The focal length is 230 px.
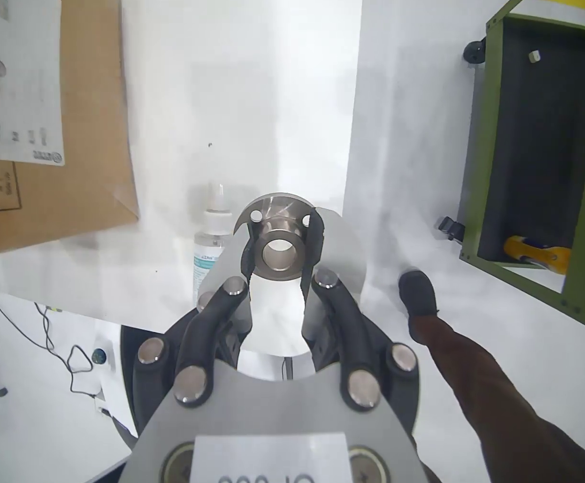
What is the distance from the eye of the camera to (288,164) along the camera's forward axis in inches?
7.91

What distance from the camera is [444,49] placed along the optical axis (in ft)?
2.163

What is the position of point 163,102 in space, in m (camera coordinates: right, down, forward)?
(-0.123, -0.131, 0.201)

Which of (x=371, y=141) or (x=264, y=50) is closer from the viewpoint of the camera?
(x=264, y=50)

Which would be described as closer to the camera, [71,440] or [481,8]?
[481,8]

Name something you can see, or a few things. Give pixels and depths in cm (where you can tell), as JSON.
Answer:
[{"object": "green cart", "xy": [525, 152], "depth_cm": 59.9}, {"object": "metal flanged ring", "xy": [277, 246]}]

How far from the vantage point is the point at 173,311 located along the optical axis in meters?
0.253

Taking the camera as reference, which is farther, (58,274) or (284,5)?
(58,274)

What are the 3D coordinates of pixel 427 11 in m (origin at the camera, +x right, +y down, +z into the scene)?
(0.429, -0.718, 0.639)

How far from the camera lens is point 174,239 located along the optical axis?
232mm

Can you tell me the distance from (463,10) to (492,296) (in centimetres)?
94.7

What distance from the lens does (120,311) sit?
264 mm

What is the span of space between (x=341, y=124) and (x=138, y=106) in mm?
194

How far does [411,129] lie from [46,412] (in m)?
2.321

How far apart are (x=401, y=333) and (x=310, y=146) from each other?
2.918 ft

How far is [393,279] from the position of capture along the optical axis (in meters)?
0.831

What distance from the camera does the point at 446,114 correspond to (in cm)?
69.9

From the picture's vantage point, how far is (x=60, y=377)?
111.6 centimetres
